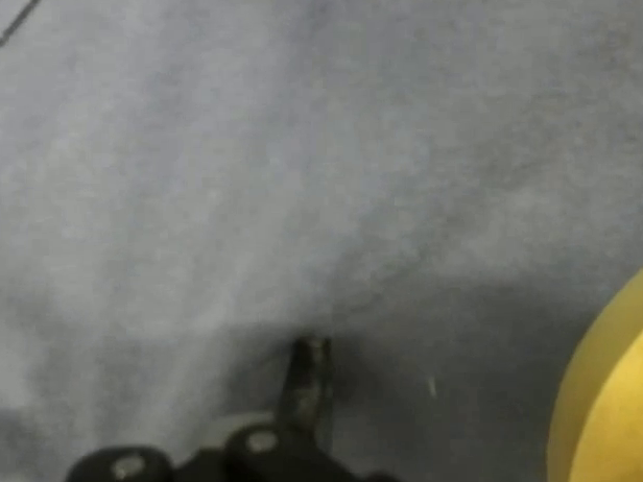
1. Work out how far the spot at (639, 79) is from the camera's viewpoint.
5.9in.
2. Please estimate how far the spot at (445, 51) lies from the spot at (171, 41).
About 2.2in, straight-line.
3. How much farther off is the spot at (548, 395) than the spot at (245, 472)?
Estimated 2.1in.
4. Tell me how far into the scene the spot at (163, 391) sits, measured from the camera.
I'd say 6.9in.
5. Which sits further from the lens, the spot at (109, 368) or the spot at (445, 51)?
The farther one is the spot at (109, 368).
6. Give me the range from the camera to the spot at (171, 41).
The spot at (171, 41) sits about 6.4in away.
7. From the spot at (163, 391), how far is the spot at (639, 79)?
About 4.8in, straight-line.
